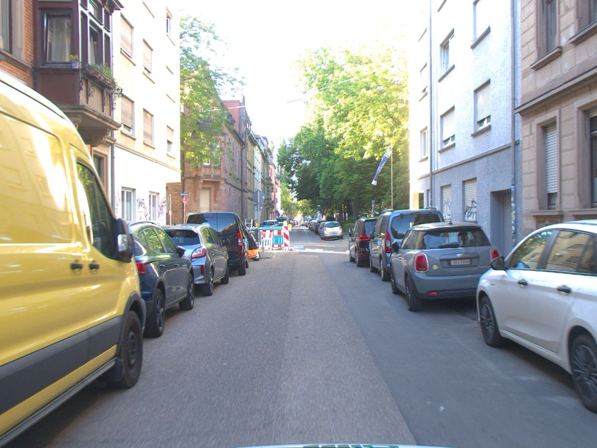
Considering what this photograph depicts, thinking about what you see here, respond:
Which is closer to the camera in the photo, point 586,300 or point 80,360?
point 80,360

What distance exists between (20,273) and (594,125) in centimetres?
1161

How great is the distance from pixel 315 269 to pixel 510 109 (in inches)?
288

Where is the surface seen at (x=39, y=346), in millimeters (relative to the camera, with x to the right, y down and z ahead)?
(-1575, 709, 3734)

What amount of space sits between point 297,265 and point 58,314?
54.3 ft

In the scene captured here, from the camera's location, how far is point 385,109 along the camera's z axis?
3961 cm

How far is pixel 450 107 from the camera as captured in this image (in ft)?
75.2

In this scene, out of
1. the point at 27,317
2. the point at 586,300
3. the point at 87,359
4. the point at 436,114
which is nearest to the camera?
the point at 27,317

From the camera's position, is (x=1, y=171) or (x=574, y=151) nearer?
(x=1, y=171)

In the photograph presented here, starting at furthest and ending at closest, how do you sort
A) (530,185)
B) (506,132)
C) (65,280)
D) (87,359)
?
(506,132), (530,185), (87,359), (65,280)

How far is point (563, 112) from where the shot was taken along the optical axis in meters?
13.0

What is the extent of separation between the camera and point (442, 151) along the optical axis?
24242mm

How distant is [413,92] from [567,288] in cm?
2618

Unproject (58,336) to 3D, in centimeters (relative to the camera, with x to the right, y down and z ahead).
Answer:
(-157, 71, 401)

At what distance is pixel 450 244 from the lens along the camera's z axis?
33.3 feet

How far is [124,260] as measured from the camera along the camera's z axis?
5.67 metres

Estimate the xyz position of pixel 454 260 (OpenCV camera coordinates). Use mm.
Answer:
(2612, 580, 9987)

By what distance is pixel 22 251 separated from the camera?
3.53 metres

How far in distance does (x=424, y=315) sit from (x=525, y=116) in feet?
25.4

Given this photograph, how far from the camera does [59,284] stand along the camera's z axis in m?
4.10

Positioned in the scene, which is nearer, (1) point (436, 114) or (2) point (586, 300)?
(2) point (586, 300)

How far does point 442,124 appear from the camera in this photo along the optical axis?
24.5 m

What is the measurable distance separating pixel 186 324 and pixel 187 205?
127 feet
